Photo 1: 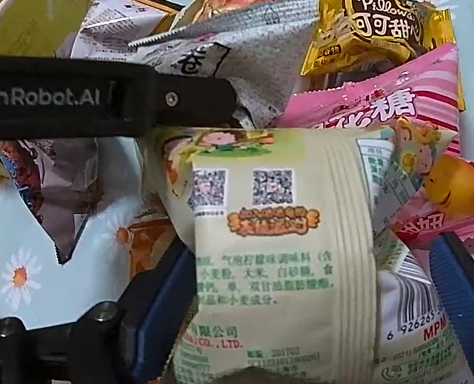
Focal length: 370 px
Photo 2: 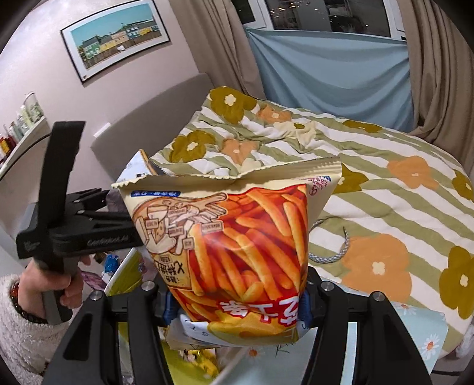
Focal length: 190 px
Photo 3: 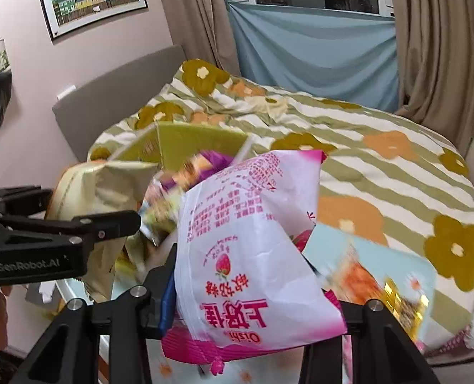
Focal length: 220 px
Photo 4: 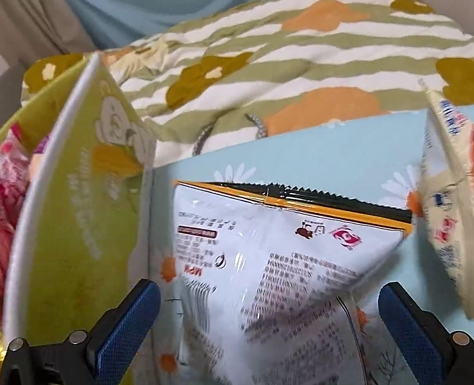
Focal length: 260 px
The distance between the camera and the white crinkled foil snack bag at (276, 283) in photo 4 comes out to 8.7 cm.
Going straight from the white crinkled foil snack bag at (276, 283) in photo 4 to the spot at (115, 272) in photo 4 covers 11.0 cm.
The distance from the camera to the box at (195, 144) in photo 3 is 45.7 cm.
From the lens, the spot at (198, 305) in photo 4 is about 10.0 cm away.
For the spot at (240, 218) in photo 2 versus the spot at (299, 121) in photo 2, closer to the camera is the spot at (240, 218) in photo 2.
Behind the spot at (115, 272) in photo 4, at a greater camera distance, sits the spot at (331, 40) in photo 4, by 41.9 cm.
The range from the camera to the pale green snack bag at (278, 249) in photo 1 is 7.8 cm.
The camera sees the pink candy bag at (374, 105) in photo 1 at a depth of 15.3 cm.
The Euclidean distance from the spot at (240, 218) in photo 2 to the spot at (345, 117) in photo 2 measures 146.7 cm.
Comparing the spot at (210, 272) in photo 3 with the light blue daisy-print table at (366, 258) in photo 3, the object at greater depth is the light blue daisy-print table at (366, 258) in photo 3.
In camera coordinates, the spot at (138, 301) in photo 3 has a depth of 6.7 cm.
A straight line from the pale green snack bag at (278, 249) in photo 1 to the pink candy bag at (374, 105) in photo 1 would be 10.4 cm long.
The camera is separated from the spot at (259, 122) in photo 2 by 96.4 cm.
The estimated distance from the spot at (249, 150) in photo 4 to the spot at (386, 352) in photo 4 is 18.2 cm.
